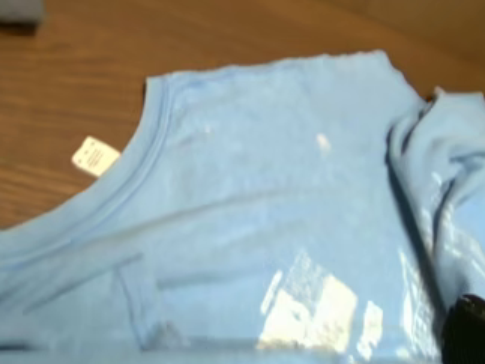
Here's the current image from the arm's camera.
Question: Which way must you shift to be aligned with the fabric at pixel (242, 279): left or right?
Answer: right

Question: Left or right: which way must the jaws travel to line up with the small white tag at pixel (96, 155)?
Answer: left

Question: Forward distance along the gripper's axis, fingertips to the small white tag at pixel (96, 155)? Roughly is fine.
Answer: 20 centimeters

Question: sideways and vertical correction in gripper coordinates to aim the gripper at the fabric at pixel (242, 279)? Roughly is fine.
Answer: 2 centimeters right, 13 centimeters down

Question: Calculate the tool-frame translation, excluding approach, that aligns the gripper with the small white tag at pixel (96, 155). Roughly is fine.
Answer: 8 centimeters left, 7 centimeters down

